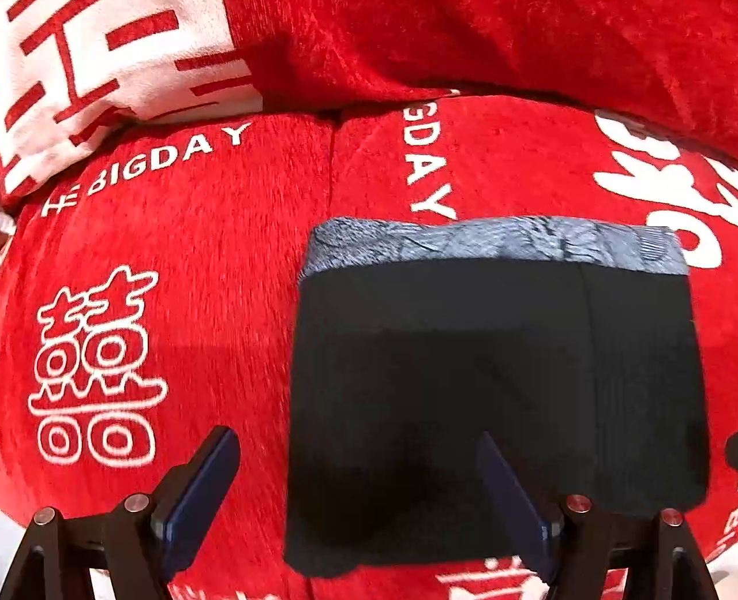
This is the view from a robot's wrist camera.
[INFO] the surface at 484,583 ↔ the surface at 370,115 distance: 41.3 centimetres.
[INFO] Euclidean the surface at 652,349–the surface at 345,569: 21.5 centimetres.
[INFO] nearest to cam (the surface at 227,293|the surface at 478,243): The surface at 478,243.
[INFO] the surface at 370,115 z distance from camera: 31.1 centimetres.
[INFO] the surface at 345,569 distance to camera: 15.1 centimetres.
[INFO] the surface at 652,349 depth value: 15.9 centimetres.
[INFO] distance from camera to the surface at 484,583: 19.0 centimetres.
